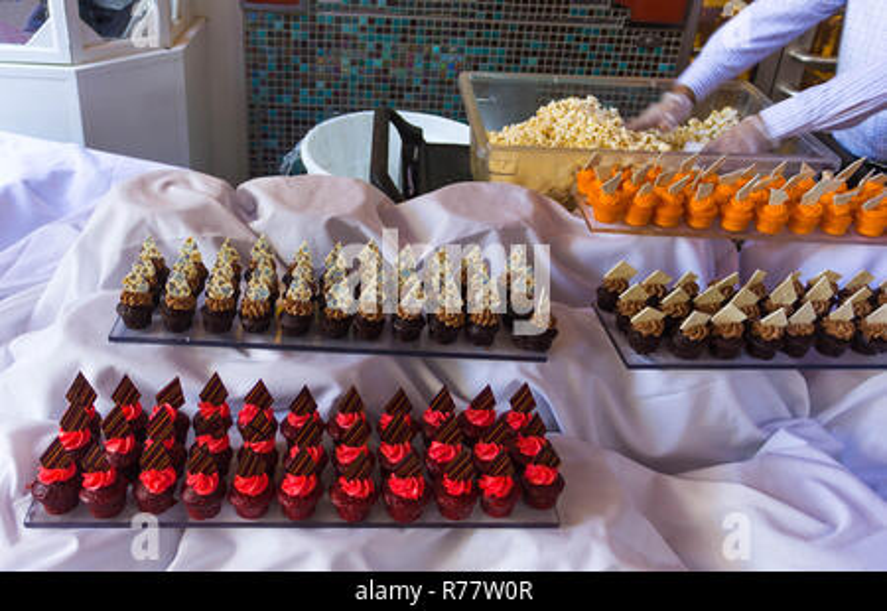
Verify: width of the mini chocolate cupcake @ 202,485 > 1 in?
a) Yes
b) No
a
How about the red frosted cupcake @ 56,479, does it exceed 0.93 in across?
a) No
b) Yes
b
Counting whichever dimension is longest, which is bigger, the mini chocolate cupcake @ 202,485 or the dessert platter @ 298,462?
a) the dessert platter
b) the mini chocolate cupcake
a
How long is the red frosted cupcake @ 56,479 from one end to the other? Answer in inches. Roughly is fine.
3 in
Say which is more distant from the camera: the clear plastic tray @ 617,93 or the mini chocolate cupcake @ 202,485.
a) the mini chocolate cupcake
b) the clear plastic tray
b
